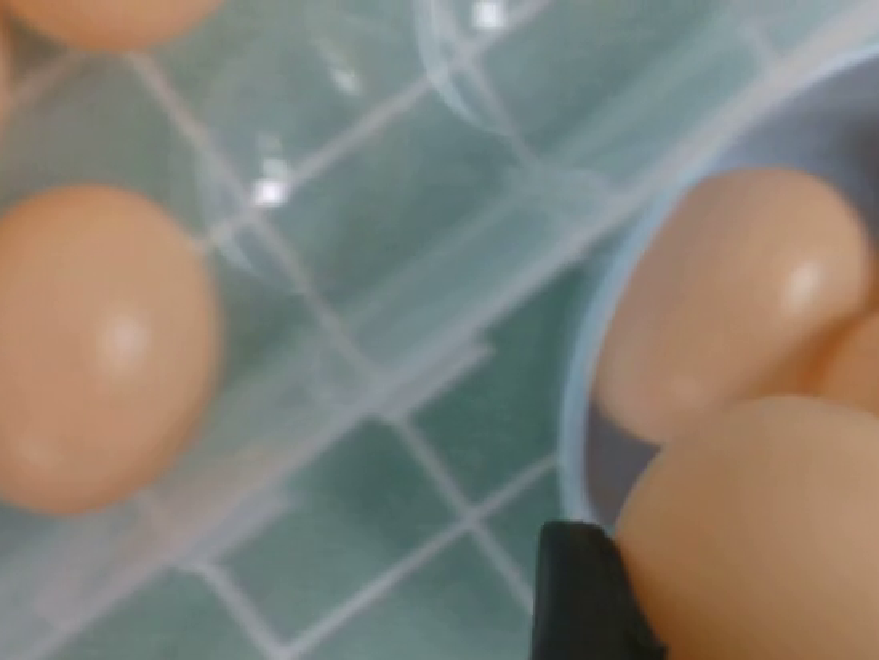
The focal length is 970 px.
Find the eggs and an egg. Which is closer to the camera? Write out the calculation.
Eggs: pixel (72, 345), depth ≈ 13.9 cm
Egg: pixel (802, 577), depth ≈ 10.0 cm
Depths: 10.0 < 13.9
Closer: egg
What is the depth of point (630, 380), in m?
0.16
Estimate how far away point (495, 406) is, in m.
0.19
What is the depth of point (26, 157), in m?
0.17
